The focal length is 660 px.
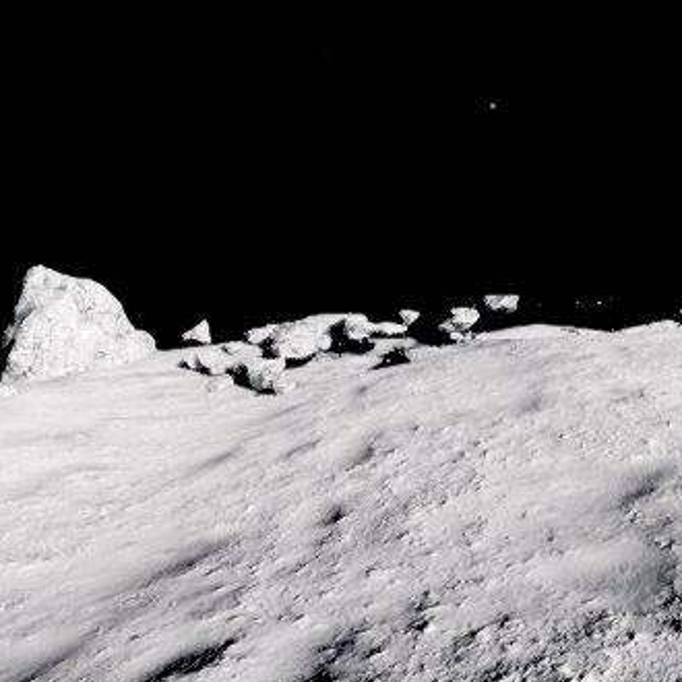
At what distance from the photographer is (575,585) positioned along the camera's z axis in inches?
167

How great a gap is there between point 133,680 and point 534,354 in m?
7.69

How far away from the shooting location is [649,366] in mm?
8972

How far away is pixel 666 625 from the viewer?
140 inches

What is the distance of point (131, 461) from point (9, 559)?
2.60m

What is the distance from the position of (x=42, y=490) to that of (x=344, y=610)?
5299 mm

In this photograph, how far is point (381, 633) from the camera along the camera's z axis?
13.7 feet

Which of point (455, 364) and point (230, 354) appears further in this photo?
point (230, 354)

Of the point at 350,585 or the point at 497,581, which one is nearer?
the point at 497,581

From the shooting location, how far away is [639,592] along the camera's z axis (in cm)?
398

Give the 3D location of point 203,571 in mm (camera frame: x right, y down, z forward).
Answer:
(-1183, 2006, 6003)

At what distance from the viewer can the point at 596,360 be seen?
31.3ft

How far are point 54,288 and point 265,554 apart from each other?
11.1 m

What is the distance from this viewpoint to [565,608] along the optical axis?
157 inches

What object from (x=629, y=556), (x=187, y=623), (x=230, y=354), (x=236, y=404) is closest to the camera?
(x=629, y=556)

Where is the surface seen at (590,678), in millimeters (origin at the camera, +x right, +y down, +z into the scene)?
(1206, 1624, 3239)

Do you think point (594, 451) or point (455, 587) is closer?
point (455, 587)

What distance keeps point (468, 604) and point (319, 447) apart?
13.9 ft

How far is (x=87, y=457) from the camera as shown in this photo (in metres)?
9.53

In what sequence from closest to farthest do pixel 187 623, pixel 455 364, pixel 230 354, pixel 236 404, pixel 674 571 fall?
pixel 674 571
pixel 187 623
pixel 455 364
pixel 236 404
pixel 230 354

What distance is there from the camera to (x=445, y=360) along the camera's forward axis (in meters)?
11.3

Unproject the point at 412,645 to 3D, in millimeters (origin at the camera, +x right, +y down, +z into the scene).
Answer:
(424, 1765, 3949)

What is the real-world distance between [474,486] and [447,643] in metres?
2.63
